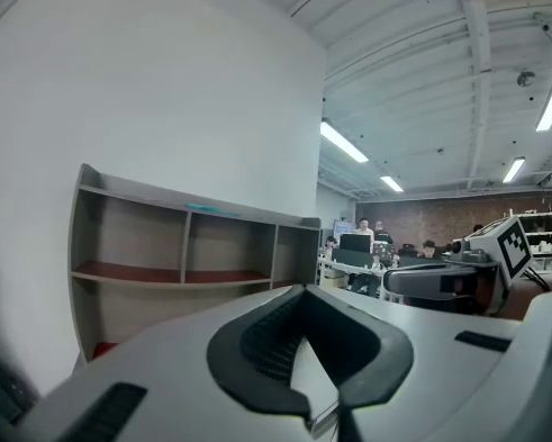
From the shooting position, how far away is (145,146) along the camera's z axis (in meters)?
0.486

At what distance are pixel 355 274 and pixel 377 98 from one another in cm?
298.9

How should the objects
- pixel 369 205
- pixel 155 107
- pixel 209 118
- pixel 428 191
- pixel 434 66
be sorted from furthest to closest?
1. pixel 369 205
2. pixel 428 191
3. pixel 434 66
4. pixel 209 118
5. pixel 155 107

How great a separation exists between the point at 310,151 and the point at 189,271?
0.875 meters

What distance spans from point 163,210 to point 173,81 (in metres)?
0.508

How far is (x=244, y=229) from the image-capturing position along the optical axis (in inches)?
27.83

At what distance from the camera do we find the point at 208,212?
511 millimetres

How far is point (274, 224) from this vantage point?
65.4 cm

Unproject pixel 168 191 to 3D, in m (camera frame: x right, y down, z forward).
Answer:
(-0.375, -0.092, 0.542)

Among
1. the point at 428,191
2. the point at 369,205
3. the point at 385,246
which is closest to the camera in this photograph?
the point at 385,246

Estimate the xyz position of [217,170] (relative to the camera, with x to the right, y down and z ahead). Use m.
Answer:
(-0.236, -0.196, 0.646)

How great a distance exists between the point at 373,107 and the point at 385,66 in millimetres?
620

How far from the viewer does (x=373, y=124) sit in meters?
1.960

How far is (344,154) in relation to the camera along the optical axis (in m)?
2.972

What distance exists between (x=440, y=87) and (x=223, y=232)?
7.966 ft

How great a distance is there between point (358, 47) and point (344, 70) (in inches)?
11.79

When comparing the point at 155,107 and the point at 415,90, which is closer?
the point at 155,107

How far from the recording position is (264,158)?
769mm

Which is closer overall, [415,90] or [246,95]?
[246,95]

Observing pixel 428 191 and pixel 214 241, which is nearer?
pixel 214 241

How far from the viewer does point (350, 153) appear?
7.018ft

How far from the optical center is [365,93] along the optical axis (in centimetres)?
148.7

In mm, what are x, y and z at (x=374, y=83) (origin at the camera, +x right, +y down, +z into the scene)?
(1059, -1505, 1305)
